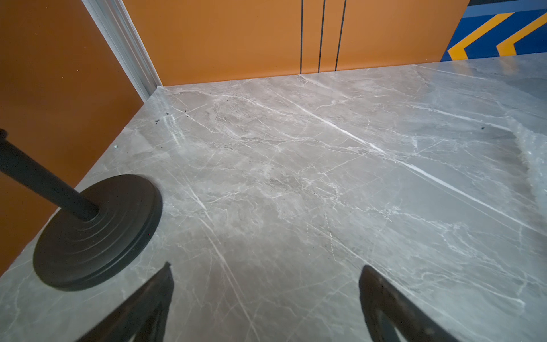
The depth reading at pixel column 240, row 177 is 228 millimetres.
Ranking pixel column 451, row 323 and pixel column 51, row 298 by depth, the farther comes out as pixel column 51, row 298.
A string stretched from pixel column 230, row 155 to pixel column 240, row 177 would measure 43 millimetres.
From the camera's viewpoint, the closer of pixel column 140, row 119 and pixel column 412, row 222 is pixel column 412, row 222.
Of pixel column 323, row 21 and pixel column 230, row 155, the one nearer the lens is pixel column 230, row 155.
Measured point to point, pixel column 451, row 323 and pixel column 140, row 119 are 448 millimetres apart.
